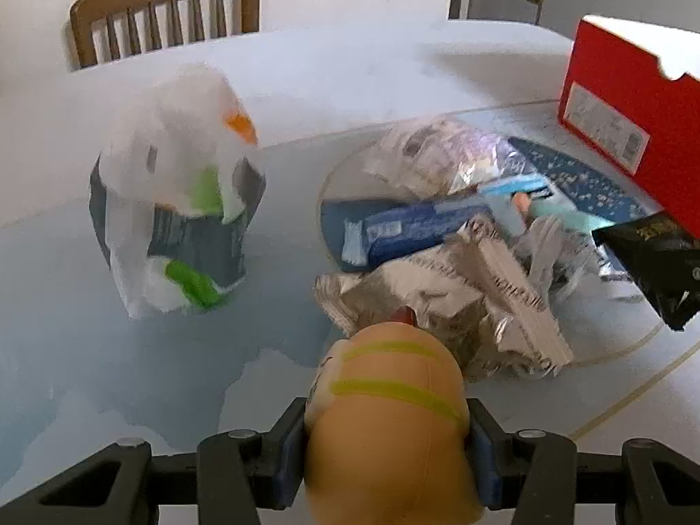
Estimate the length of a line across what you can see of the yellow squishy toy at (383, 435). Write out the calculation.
Actual size ≈ 4.0 cm
Edge pixels: (307, 447), (469, 423)
Size in pixels = √((469 - 307)² + (447 - 423)²) = 164 px
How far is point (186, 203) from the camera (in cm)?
19.7
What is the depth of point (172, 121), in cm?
18.9
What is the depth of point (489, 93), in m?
0.484
